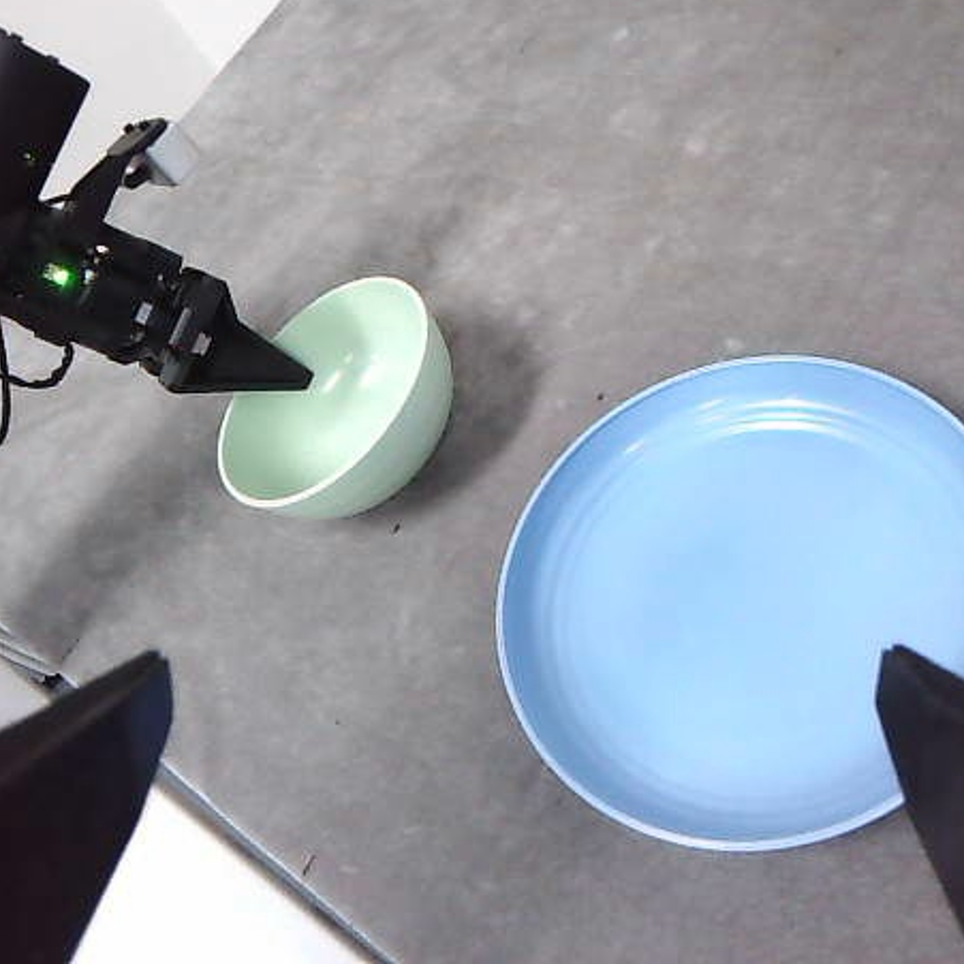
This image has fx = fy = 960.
1. To get to the blue plate at (770, 520), must the green bowl at (328, 449) move right or left in the picture?
Right
2. Can you tell me whether moving the gripper 70 cm forward would bring its fingertips beyond the green bowl at (328, 449)? Answer yes or no.
Yes
